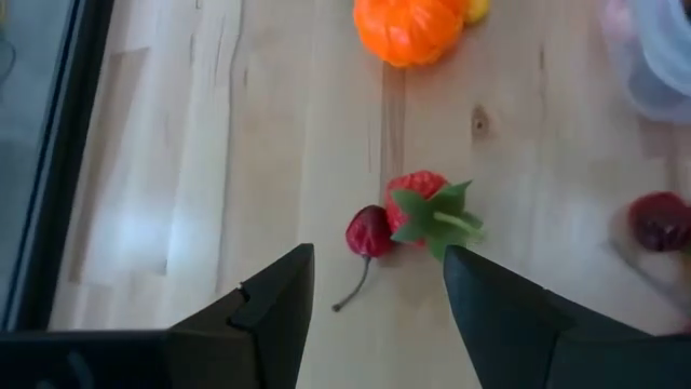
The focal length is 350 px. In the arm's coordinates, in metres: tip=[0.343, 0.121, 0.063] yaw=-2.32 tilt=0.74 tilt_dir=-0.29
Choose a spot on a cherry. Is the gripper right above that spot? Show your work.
Cherry: at (366, 231)
Where the gripper would land: (417, 273)
Error right in the image ≈ -0.018 m
Error up in the image ≈ 0.018 m
Image right, in the arm's axes = (cos(yaw), sin(yaw)) = (cos(-2.32), sin(-2.32)) = (-0.681, -0.732)
Image up, in the arm's axes = (-sin(yaw), cos(yaw)) = (0.732, -0.681)
Move = error right × image right + error up × image up = -0.018 × (-0.681, -0.732) + 0.018 × (0.732, -0.681) = (0.025, 0.001) m
Target = tip + move = (0.343, 0.121) + (0.025, 0.001) = (0.368, 0.122) m
Distance to move = √(0.025² + 0.001²) = 0.025 m
Lined up (within 0.02 m)? 0.025 ≥ 0.02, so no
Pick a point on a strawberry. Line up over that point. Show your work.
Strawberry: at (423, 205)
Where the gripper would land: (417, 273)
Error right in the image ≈ 0.011 m
Error up in the image ≈ 0.024 m
Image right, in the arm's axes = (cos(yaw), sin(yaw)) = (cos(-2.32), sin(-2.32)) = (-0.681, -0.732)
Image up, in the arm's axes = (-sin(yaw), cos(yaw)) = (0.732, -0.681)
Move = error right × image right + error up × image up = 0.011 × (-0.681, -0.732) + 0.024 × (0.732, -0.681) = (0.010, -0.024) m
Target = tip + move = (0.343, 0.121) + (0.010, -0.024) = (0.353, 0.097) m
Distance to move = √(0.010² + (-0.024)²) = 0.026 m
Lined up already (within 0.02 m)? 0.026 ≥ 0.02, so no
